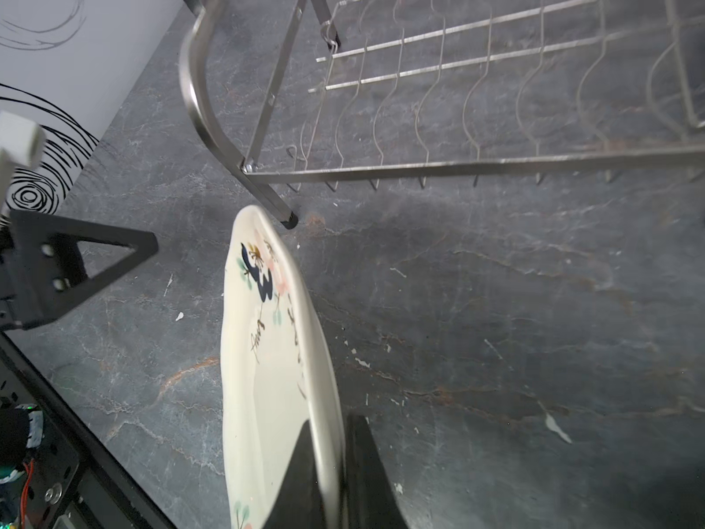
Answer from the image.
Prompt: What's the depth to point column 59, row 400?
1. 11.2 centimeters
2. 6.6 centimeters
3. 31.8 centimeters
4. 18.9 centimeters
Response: 3

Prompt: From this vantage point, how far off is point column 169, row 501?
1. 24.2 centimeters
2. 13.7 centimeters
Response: 1

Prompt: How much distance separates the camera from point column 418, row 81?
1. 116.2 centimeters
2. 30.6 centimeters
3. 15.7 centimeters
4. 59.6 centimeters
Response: 2

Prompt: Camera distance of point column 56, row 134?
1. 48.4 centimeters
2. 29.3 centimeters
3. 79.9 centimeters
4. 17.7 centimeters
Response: 1

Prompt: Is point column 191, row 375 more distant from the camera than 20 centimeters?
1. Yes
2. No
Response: 1

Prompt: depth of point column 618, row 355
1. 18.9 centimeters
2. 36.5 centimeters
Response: 1

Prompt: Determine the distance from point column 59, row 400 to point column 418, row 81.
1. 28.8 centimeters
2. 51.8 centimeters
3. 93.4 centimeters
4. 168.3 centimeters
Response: 2

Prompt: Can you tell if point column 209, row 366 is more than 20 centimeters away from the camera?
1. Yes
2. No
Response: 1

